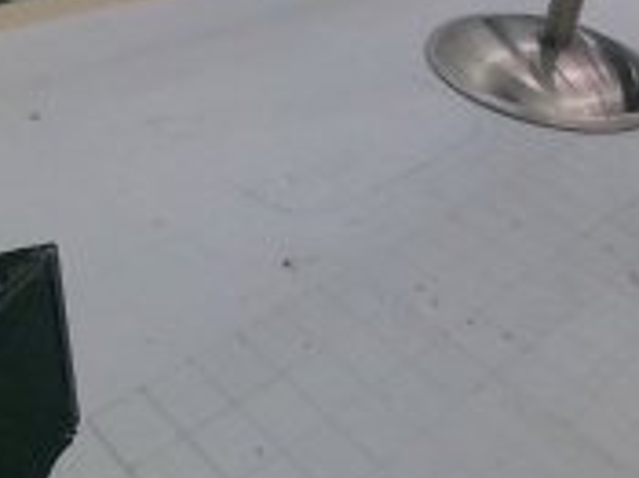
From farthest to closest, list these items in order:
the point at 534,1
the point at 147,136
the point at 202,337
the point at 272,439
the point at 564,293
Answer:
the point at 534,1
the point at 147,136
the point at 564,293
the point at 202,337
the point at 272,439

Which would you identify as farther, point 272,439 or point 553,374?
point 553,374

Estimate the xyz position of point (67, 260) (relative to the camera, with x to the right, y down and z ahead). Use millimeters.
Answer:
(-95, 8, 305)

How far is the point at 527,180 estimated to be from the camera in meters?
0.380

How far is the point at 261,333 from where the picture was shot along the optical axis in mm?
284

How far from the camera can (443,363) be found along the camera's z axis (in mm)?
281

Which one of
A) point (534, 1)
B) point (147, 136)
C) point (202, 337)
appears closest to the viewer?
point (202, 337)

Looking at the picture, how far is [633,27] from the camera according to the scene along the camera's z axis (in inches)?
21.71

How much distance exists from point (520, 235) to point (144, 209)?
0.531 feet

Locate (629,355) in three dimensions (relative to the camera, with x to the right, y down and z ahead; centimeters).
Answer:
(11.7, 4.4, 29.2)

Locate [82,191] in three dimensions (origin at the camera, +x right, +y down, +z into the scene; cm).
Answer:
(-10.0, -2.0, 34.0)

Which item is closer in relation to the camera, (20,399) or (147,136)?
(20,399)

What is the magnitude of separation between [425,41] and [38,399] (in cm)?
44.4

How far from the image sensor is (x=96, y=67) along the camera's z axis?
426 millimetres

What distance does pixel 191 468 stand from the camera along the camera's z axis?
237mm

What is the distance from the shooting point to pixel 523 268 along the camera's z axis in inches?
12.89

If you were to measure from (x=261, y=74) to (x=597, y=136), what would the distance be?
18.6cm

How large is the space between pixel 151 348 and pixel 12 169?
125 mm

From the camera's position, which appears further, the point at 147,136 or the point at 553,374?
the point at 147,136

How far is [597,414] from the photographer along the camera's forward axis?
26.8 centimetres

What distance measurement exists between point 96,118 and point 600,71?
11.29 inches

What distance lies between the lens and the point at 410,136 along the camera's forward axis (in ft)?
1.316

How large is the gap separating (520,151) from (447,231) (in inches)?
3.34
